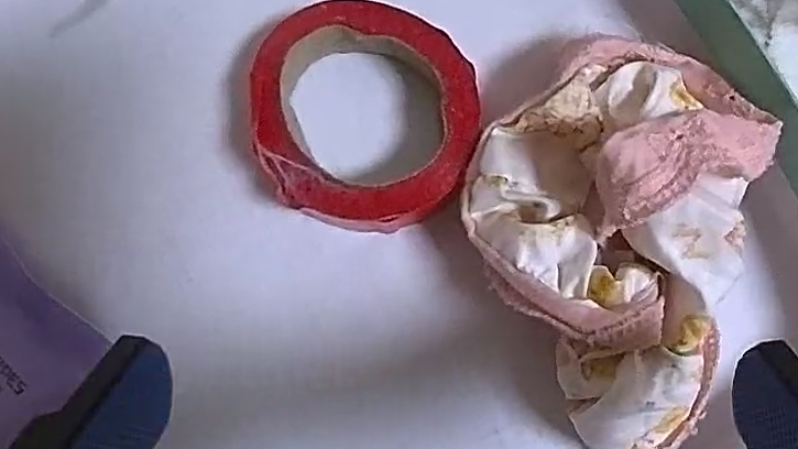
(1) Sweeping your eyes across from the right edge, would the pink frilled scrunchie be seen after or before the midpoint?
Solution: Before
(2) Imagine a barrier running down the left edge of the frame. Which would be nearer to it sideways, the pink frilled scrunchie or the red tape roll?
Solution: The red tape roll
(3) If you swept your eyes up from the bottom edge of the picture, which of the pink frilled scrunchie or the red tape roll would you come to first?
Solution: The pink frilled scrunchie
